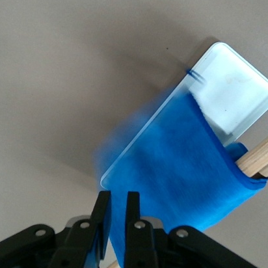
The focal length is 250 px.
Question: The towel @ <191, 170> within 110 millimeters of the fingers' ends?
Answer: yes

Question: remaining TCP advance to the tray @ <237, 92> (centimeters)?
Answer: Still 14.3 centimeters.

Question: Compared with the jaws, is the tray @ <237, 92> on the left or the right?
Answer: The tray @ <237, 92>? right.

